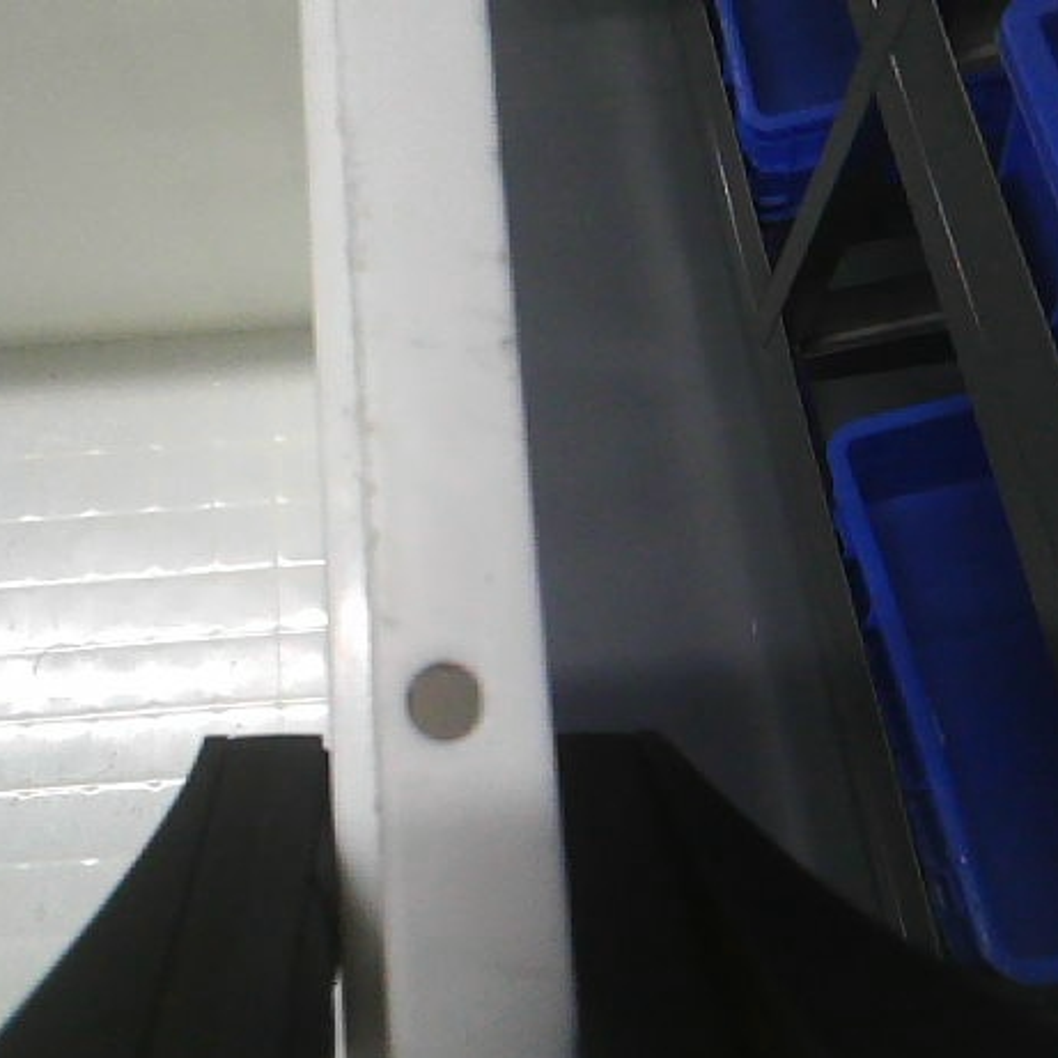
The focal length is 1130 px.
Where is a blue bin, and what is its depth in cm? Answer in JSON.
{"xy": [1008, 827], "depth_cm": 90.6}
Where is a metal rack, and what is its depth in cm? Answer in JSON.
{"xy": [976, 308], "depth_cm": 58.4}
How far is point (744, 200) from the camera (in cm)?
119.6
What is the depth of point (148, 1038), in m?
0.070
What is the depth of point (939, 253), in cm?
62.4
